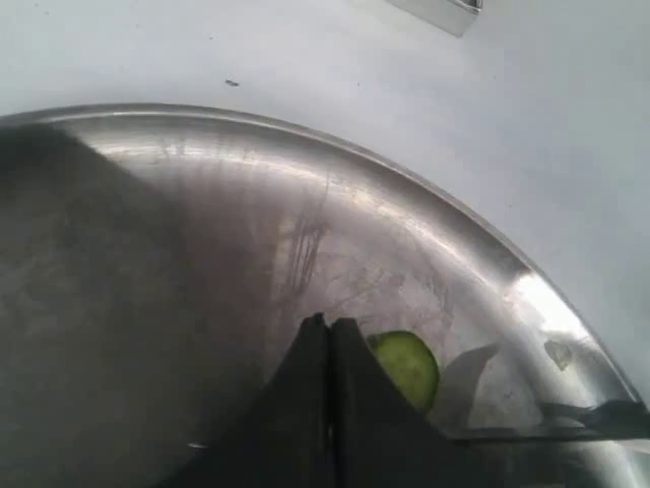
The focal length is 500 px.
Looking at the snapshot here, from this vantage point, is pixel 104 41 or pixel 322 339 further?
pixel 104 41

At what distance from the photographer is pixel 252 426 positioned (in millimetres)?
73

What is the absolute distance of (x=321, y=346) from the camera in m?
0.099

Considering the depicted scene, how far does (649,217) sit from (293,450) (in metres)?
0.254

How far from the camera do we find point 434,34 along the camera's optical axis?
0.251 metres

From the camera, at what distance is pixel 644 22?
37.9 centimetres

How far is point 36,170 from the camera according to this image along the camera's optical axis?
136 mm

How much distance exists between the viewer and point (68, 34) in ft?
0.536

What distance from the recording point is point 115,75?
162mm

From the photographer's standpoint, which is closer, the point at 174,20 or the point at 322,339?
the point at 322,339

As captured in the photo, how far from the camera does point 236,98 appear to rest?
17.8cm

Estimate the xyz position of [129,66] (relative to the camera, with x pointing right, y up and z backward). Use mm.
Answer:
(-64, 51, -166)

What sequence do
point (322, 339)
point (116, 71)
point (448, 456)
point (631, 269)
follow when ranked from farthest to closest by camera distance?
point (631, 269) → point (116, 71) → point (322, 339) → point (448, 456)

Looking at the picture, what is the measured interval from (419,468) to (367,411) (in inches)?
0.64

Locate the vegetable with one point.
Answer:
(408, 369)

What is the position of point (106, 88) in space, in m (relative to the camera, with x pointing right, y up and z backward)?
(-0.068, 0.041, -0.158)

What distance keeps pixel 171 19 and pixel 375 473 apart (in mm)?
172

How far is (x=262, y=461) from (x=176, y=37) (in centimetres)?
15.8
